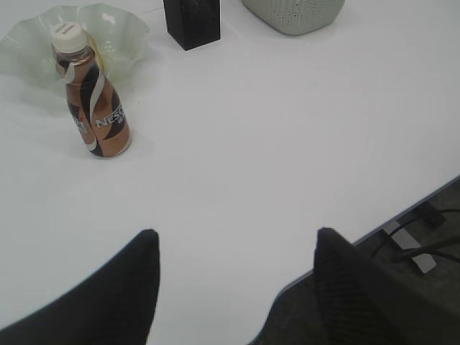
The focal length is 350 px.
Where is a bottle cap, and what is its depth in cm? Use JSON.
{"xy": [69, 39], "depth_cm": 34.1}
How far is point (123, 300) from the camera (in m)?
0.09
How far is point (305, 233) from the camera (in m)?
0.40
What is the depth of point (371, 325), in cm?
7.6
